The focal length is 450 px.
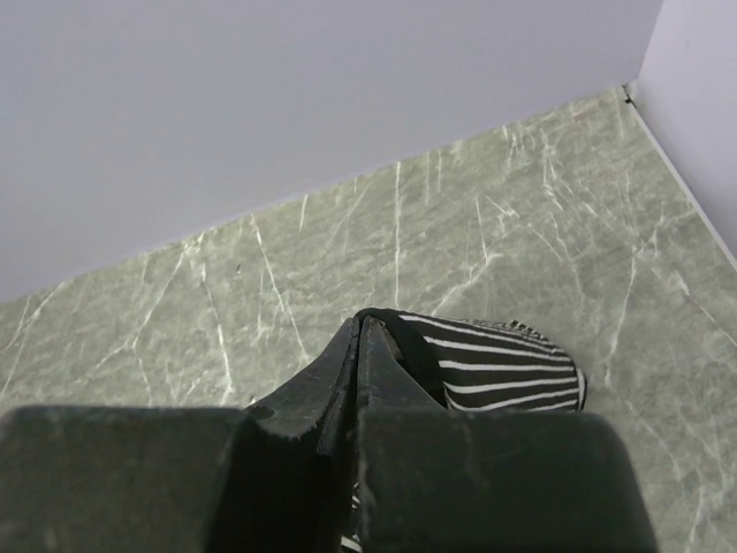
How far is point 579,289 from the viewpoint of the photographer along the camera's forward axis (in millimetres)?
543

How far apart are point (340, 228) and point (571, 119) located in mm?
364

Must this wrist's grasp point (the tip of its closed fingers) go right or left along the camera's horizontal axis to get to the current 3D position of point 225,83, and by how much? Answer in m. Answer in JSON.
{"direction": "left", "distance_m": 0.166}

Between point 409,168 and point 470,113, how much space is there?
0.376ft

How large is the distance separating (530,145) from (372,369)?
61.5 cm

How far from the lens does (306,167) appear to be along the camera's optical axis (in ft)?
2.15

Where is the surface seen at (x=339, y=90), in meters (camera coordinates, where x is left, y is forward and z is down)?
(0.046, 0.551, -0.224)

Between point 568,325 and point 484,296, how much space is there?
10.3cm

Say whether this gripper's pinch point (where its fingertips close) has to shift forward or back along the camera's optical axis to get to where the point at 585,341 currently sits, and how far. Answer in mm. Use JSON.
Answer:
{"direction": "forward", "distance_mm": 369}

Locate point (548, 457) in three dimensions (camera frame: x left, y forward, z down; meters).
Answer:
(-0.012, 0.031, 0.013)

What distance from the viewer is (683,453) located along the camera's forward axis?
0.45m

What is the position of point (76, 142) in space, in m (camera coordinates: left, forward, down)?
(0.357, 0.532, -0.157)

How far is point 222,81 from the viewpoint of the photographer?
1.655 ft

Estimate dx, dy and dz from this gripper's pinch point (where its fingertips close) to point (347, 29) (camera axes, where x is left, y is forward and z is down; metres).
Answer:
(0.027, 0.334, -0.282)

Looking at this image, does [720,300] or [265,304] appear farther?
[265,304]

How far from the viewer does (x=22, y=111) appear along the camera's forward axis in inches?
19.00

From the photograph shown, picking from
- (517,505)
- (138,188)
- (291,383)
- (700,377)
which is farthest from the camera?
(138,188)

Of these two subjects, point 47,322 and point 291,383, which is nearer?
point 291,383

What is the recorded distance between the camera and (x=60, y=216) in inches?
24.80

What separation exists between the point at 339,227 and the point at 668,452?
478 mm

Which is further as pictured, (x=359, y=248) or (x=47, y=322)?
(x=47, y=322)

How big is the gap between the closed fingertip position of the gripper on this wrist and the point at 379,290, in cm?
45.7

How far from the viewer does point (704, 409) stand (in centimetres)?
46.4

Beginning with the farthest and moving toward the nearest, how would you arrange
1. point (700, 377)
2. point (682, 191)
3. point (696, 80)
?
point (682, 191) > point (696, 80) > point (700, 377)

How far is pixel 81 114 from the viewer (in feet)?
1.64

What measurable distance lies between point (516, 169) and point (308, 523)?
2.057 ft

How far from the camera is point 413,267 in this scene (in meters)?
0.61
